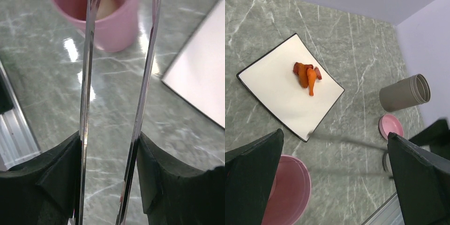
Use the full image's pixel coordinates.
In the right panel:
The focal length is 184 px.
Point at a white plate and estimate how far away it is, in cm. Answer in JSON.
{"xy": [272, 93], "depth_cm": 43.2}
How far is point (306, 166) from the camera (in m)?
0.462
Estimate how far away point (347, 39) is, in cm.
67.7
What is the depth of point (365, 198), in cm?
56.4
